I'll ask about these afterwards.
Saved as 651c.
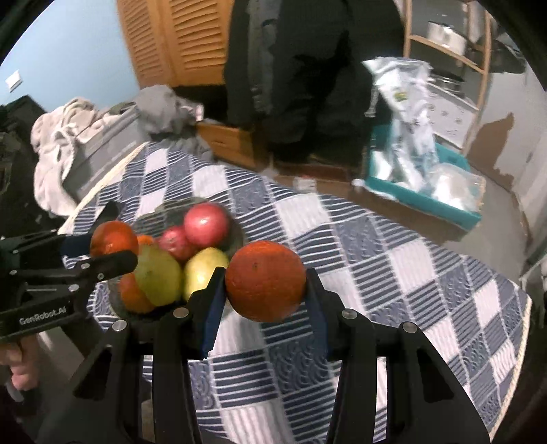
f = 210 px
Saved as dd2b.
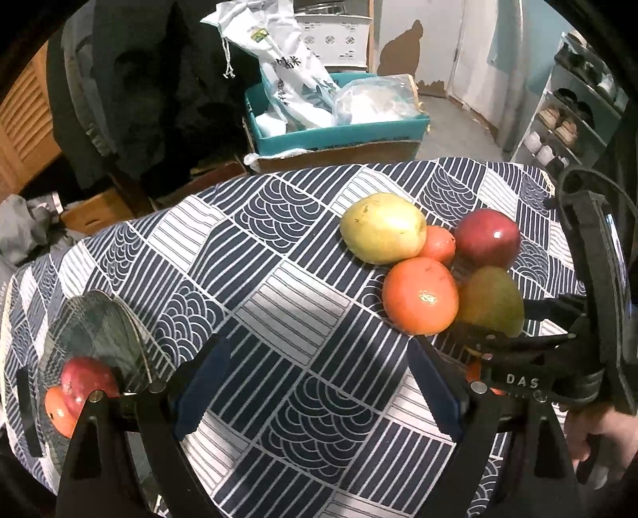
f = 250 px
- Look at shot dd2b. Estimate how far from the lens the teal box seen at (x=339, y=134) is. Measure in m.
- about 0.377 m
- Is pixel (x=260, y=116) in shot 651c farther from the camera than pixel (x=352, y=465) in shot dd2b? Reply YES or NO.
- YES
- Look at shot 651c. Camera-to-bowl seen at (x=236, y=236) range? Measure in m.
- about 0.304 m
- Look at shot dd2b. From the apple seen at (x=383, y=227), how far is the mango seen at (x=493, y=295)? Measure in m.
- about 0.107 m
